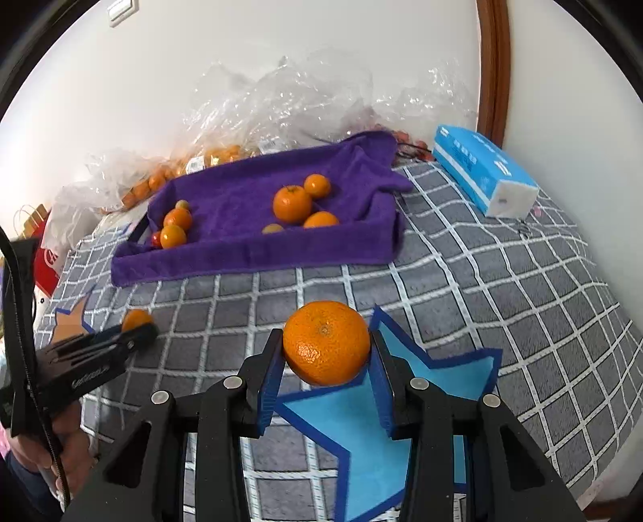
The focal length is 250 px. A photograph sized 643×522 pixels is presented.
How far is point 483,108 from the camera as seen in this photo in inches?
15.31

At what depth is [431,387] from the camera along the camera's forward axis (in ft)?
0.24

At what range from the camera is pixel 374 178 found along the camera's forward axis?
0.839 feet

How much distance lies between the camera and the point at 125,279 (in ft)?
0.78

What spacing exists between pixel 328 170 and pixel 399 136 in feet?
0.52

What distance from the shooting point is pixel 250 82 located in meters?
0.34

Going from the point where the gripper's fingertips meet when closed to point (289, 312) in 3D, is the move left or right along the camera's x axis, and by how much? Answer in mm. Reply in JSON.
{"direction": "left", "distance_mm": 30}

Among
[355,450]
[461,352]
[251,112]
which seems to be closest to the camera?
[355,450]

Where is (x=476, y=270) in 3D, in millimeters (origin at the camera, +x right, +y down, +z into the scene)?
(135, -2, 193)

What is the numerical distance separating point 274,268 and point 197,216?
175 mm

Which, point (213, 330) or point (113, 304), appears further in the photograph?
point (113, 304)

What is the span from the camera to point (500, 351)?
14.1 cm

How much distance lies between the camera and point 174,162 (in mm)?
424

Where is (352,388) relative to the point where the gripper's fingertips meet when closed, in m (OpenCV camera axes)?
(0.016, 0.039, 0.019)

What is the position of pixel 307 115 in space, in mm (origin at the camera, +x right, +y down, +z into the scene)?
(-29, -246, 328)

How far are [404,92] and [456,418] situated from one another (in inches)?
20.99

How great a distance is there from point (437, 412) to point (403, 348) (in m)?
0.11

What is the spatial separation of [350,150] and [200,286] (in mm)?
267

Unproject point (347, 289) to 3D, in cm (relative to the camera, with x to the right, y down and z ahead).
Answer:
(1.9, 1.3, 20.8)

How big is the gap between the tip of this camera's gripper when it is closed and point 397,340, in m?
0.07

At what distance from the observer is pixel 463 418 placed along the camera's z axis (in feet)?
0.20

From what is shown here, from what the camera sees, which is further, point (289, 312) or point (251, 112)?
point (251, 112)

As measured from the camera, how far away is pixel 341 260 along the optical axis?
8.65 inches

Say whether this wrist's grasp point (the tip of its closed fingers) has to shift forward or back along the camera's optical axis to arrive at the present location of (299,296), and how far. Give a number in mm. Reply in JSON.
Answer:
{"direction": "forward", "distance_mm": 79}

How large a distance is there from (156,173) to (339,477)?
0.60 meters

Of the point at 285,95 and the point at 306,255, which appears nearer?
the point at 306,255

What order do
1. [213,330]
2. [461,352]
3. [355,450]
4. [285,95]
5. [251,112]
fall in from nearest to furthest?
[355,450] → [461,352] → [213,330] → [285,95] → [251,112]
